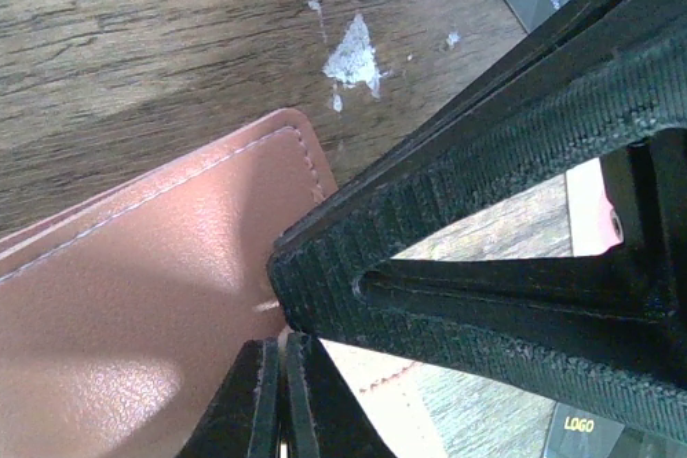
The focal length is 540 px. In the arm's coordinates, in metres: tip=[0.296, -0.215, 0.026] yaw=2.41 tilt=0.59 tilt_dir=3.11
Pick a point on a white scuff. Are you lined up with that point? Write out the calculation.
White scuff: at (351, 66)
Spot straight below the gripper: (235, 332)
Gap right in the image ≈ 0.029 m
Gap up in the image ≈ 0.057 m
Image right, in the arm's axes = (cos(yaw), sin(yaw)) = (cos(2.41), sin(2.41)) = (-0.744, 0.668)
Image up, in the arm's axes = (-sin(yaw), cos(yaw)) = (-0.668, -0.744)
Move = gap right × image right + gap up × image up = 0.029 × (-0.744, 0.668) + 0.057 × (-0.668, -0.744) = (-0.060, -0.023) m
New position = tip + move = (0.296, -0.215) + (-0.060, -0.023) = (0.236, -0.238) m
Length of the move = √((-0.060)² + (-0.023)²) = 0.064 m
Lined up (within 0.02 m)? 0.064 ≥ 0.02, so no
